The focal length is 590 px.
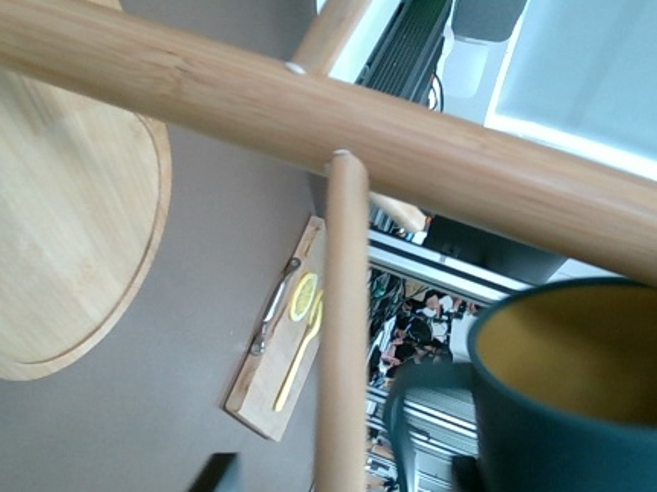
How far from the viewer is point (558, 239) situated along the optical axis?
0.132 m

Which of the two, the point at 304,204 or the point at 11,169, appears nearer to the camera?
the point at 11,169

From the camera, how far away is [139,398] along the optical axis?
1.354 ft

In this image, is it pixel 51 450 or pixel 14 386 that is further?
pixel 51 450

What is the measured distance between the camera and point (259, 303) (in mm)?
615

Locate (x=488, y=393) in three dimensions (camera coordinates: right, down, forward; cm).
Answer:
(3.7, 3.5, 13.4)

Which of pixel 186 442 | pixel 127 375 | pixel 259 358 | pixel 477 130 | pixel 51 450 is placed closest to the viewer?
pixel 477 130

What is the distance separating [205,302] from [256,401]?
9.58 inches

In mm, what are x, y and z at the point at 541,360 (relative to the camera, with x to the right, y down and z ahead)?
(59, 32, 158)

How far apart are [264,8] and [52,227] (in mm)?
211

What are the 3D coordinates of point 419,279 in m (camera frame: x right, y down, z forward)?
(0.124, 0.045, 0.789)

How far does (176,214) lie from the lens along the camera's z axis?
372mm

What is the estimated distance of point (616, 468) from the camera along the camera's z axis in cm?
11.5

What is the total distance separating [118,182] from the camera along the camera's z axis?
0.286m

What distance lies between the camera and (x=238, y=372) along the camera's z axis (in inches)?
24.59

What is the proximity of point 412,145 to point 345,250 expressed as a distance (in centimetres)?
3.1

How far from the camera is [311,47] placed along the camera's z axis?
0.144m

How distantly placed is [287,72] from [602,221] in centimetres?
8.2

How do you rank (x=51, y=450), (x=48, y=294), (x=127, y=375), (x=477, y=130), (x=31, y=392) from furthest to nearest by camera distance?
(x=127, y=375) > (x=51, y=450) > (x=31, y=392) > (x=48, y=294) > (x=477, y=130)

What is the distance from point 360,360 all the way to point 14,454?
253 mm

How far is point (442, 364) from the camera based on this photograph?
6.17 inches

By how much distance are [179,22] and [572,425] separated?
10.55 inches
